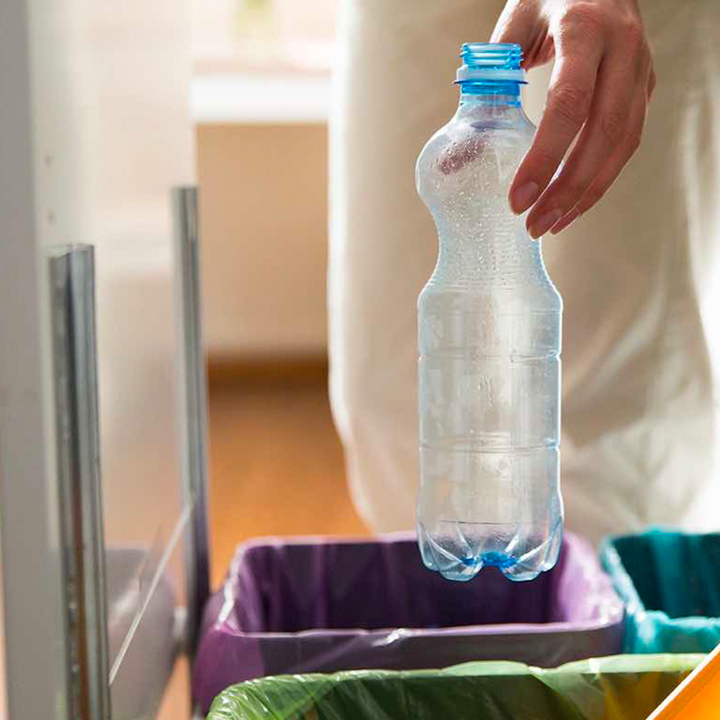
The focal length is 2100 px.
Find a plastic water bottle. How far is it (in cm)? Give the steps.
Pixel: (486, 342)
Edges: (481, 44), (506, 574)
Span in the image = sqrt((506 - 481)**2 + (574 - 44)**2) = 531 px
Actual span ~ 22.5 cm
Depth = focal length * actual span / span in the image = 2100 * 22.5 / 531 = 89.0 cm
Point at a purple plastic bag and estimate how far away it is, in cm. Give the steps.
Pixel: (396, 611)
Edges: (206, 617), (622, 608)
Span in the image = sqrt((622 - 206)**2 + (617 - 608)**2) = 416 px
Actual span ~ 20.0 cm
Depth = focal length * actual span / span in the image = 2100 * 20.0 / 416 = 101.0 cm
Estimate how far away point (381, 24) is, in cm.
102.9
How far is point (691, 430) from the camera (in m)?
1.10
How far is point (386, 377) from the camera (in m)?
1.06
